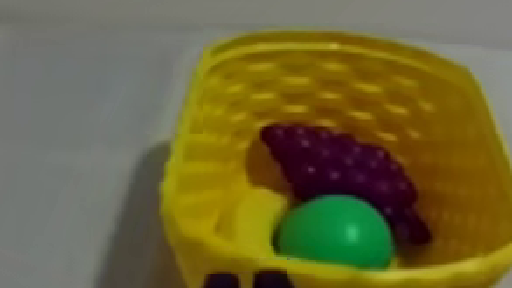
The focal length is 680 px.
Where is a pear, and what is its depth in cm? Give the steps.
Position in the image: (334, 231)
Endpoints: (280, 223), (393, 237)
Apparent span = √((393 − 280)² + (237 − 223)²) = 114 px
Real span ≈ 6.8 cm
Depth = focal length × real span / apparent span = 680 × 6.8 / 114 = 40.6 cm
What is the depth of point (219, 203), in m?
0.452
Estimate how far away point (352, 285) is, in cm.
27.2
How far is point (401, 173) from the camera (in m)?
0.451
